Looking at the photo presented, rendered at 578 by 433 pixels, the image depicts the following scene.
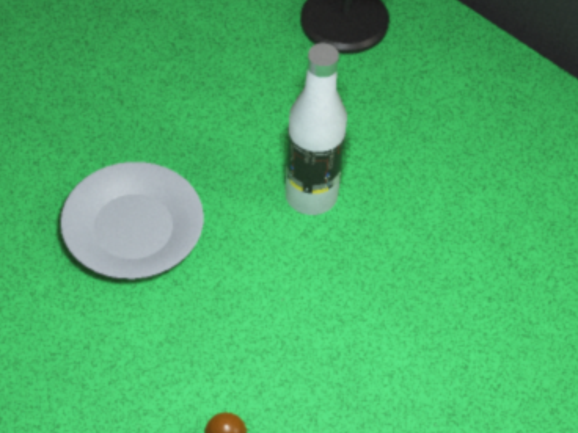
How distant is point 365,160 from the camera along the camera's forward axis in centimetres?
147.8

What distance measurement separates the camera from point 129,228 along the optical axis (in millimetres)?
1408

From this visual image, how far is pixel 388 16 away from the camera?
1592 millimetres

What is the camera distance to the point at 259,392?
51.26 inches

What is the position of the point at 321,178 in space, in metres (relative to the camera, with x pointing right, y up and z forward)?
(0.034, 0.041, 1.377)

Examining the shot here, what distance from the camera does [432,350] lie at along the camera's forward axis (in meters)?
1.34

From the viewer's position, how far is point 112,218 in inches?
55.67

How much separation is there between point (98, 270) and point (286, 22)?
0.43m

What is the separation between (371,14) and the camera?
1.59m

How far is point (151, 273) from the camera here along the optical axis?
135.7cm

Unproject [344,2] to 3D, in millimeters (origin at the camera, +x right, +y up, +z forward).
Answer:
(68, 262, 1575)

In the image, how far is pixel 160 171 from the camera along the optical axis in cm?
143.7

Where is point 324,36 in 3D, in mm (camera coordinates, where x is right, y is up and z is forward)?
(43, 219, 1563)
